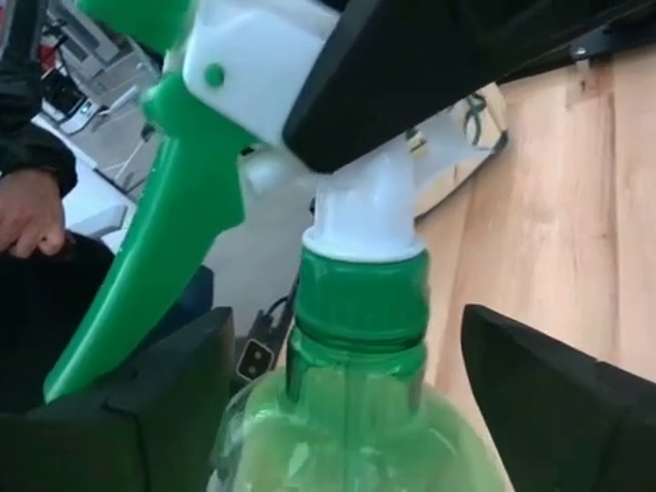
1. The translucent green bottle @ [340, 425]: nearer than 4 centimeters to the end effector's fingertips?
Yes
